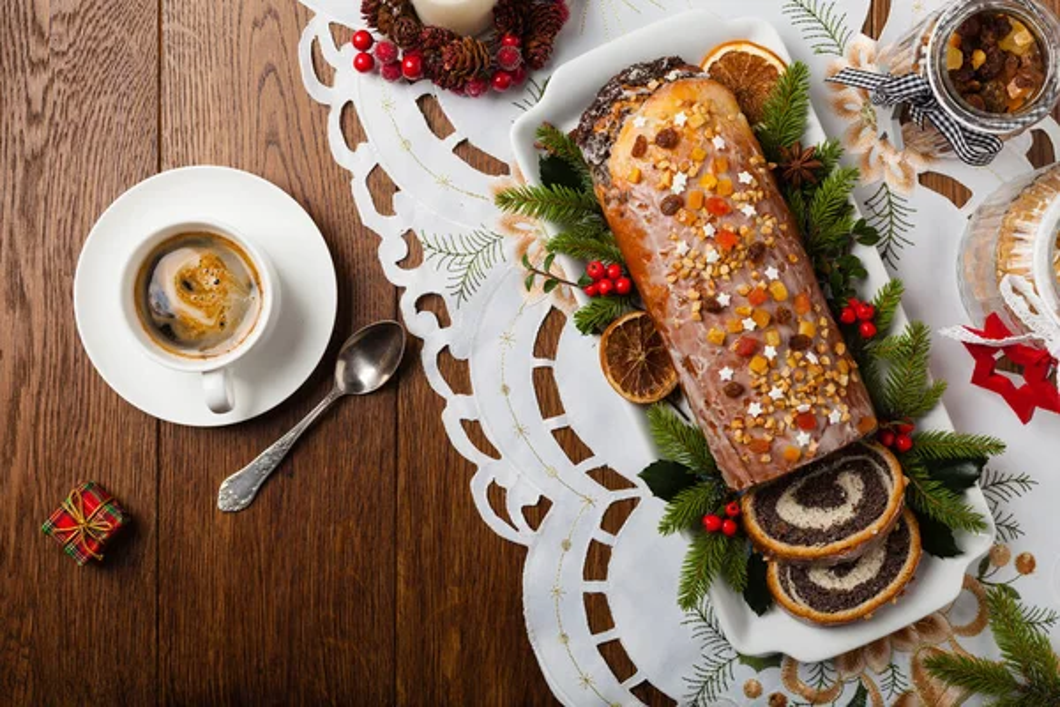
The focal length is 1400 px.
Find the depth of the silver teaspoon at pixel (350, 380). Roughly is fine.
about 0.77 m
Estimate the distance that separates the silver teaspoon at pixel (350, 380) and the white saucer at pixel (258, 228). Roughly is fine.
about 0.10 m
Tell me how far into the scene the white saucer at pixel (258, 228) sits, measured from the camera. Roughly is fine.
about 0.75 m
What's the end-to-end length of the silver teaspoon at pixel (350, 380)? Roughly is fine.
about 0.14 m
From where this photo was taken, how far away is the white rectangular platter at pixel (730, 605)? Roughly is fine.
about 0.75 m
